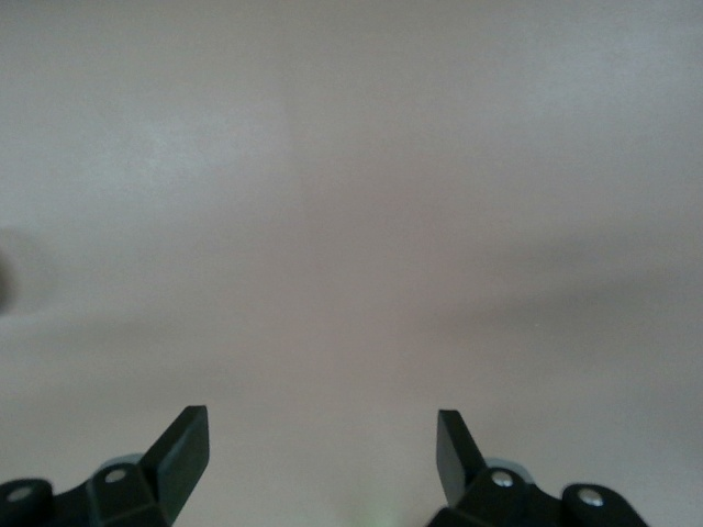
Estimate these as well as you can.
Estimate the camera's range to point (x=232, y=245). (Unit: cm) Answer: Around 55.4 centimetres.
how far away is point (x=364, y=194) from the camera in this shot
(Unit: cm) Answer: Around 53.5 centimetres.
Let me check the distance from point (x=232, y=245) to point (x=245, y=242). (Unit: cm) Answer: Around 1.8 centimetres.
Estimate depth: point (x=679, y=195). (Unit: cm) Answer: Around 52.8 centimetres.
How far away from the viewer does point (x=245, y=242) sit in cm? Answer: Around 55.2 centimetres.
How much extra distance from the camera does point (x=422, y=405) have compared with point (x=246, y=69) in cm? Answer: Around 8.5 centimetres.
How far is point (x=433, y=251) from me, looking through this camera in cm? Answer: Around 55.0 centimetres.
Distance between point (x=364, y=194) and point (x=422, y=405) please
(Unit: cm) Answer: Around 30.3 centimetres.
